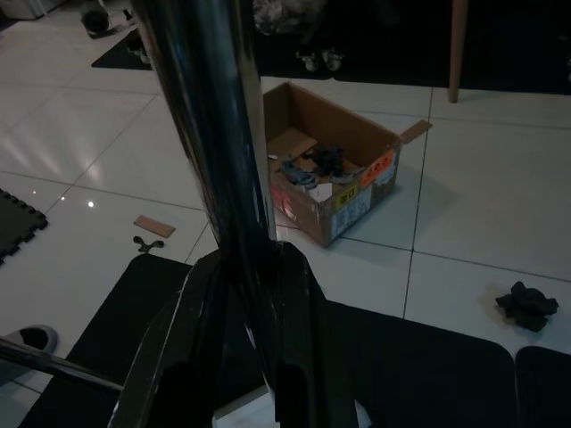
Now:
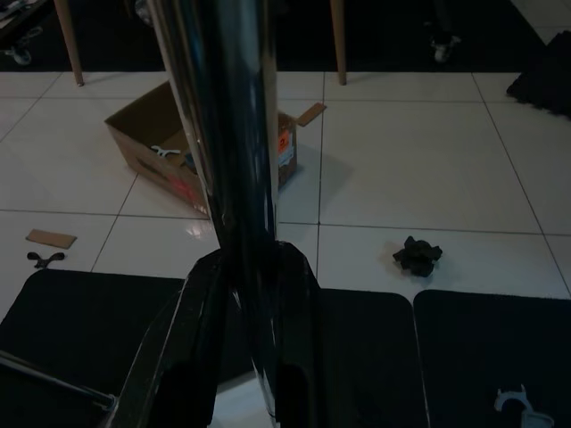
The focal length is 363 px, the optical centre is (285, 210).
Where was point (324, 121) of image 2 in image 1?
[428, 140]
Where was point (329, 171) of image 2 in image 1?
[429, 195]
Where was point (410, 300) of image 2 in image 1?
[512, 354]
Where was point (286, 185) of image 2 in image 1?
[381, 204]
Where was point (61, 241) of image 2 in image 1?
[162, 230]
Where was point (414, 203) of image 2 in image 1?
[526, 244]
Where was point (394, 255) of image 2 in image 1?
[498, 299]
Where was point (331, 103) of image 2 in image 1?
[437, 122]
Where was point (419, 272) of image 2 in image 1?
[527, 324]
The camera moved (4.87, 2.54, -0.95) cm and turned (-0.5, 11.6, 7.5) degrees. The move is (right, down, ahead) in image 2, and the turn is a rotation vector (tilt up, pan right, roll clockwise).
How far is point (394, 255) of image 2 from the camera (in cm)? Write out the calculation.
Match in image 1: (498, 299)
Lens distortion: small
Without the rotation = (498, 299) rotated by (0.5, -11.6, -7.5) degrees = (417, 266)
Parallax in x = 417 - 394 = 23 px
Pixels from centre = 417 - 285 = 132 px
Depth = (focal length * move right - pixels from centre * move ahead) / parallax = (363 * 4.87 - 132 * (-0.95)) / 23 = (1767.81 - (-125.4)) / 23 = 1893.21 / 23 = 82.3 cm
